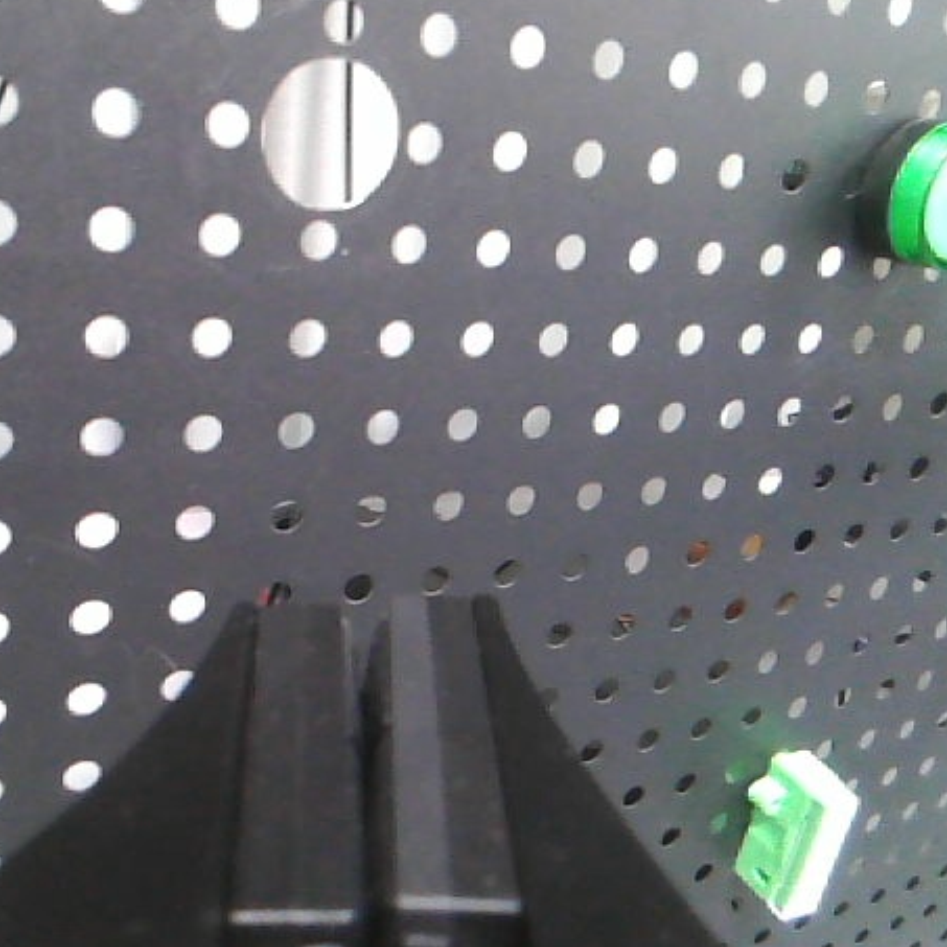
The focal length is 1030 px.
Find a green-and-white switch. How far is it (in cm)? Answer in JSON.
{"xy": [795, 835], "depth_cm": 24.6}
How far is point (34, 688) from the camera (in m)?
0.172
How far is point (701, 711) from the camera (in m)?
0.242
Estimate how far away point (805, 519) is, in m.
0.232
